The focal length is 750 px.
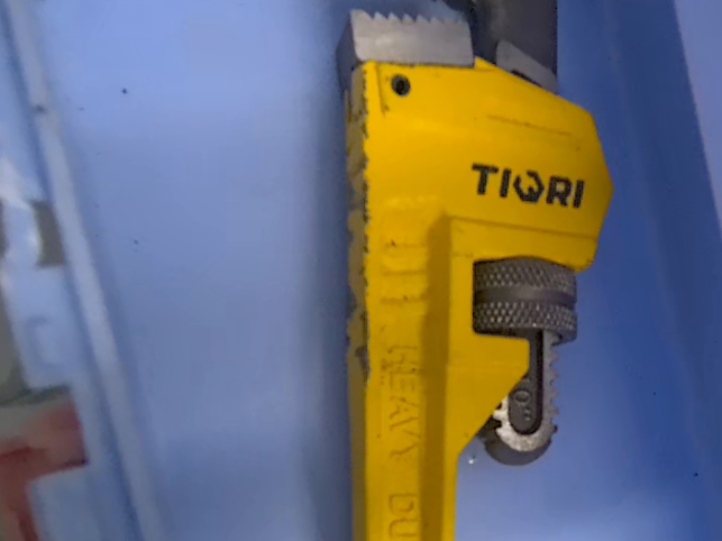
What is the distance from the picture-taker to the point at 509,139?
0.559 ft

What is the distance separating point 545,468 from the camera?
0.18 metres

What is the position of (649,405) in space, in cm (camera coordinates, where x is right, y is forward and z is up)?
(7.8, 19.2, -3.3)

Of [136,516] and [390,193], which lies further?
[390,193]

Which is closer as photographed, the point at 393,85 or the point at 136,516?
the point at 136,516

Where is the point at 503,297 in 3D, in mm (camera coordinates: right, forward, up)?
(31, 163, -5)

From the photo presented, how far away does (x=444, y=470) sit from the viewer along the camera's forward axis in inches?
6.15

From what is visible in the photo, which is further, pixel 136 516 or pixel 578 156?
pixel 578 156

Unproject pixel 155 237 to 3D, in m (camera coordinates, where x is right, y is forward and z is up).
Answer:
(-0.039, 0.173, 0.005)

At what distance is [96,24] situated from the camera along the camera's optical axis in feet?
0.59

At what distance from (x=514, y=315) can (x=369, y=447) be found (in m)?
0.04

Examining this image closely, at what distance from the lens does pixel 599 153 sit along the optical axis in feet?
0.58

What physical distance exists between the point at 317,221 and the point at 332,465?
5.1 centimetres

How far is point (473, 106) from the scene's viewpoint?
0.556 feet

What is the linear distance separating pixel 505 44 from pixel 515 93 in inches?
0.55

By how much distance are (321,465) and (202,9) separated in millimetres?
93

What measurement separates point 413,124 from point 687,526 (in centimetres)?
12.2

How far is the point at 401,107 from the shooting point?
0.17 meters

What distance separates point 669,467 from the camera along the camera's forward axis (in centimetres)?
19.0

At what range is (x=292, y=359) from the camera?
174mm
